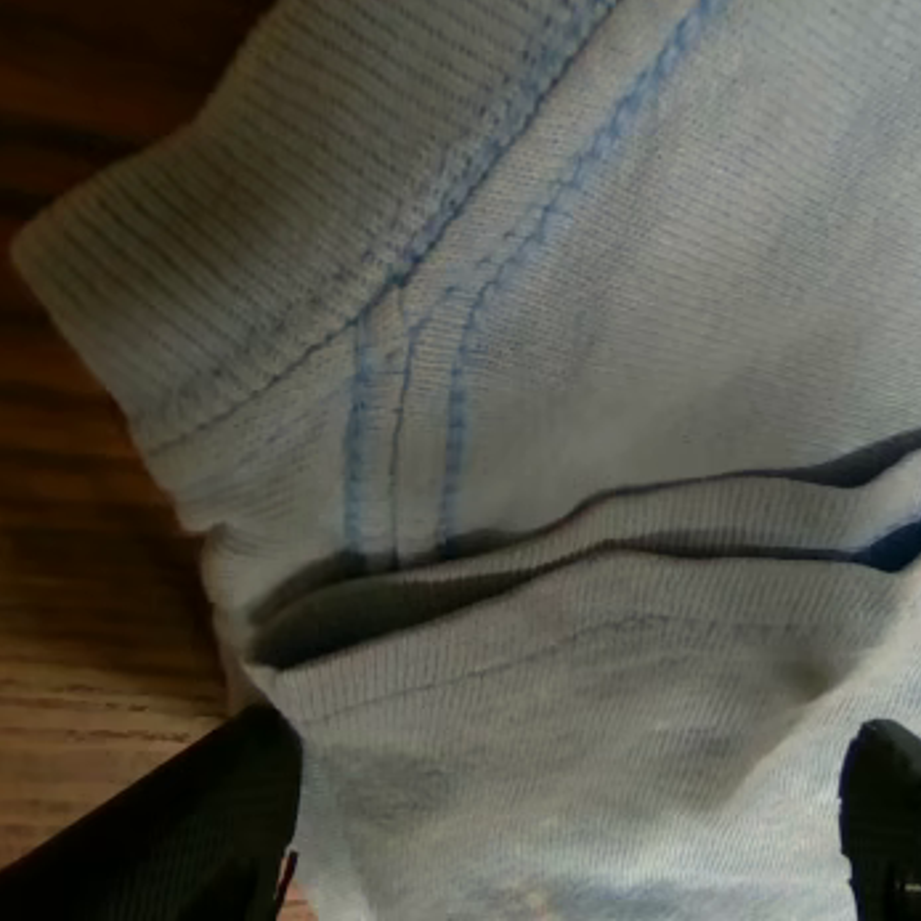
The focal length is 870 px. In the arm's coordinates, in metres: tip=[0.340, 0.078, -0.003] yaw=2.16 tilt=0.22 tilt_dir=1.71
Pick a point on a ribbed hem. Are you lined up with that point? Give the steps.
Ribbed hem: at (205, 266)
Going straight down, the gripper lands at: (561, 719)
Gap right in the image ≈ -0.028 m
Gap up in the image ≈ 0.056 m
Image right, in the arm's axes = (cos(yaw), sin(yaw)) = (cos(2.16), sin(2.16)) = (-0.556, 0.831)
Image up, in the arm's axes = (-sin(yaw), cos(yaw)) = (-0.831, -0.556)
Move = gap right × image right + gap up × image up = -0.028 × (-0.556, 0.831) + 0.056 × (-0.831, -0.556) = (-0.031, -0.054) m
Goal = tip + move = (0.340, 0.078) + (-0.031, -0.054) = (0.309, 0.024) m
Distance to move = √((-0.031)² + (-0.054)²) = 0.062 m
Lined up (within 0.02 m)? 0.062 ≥ 0.02, so no
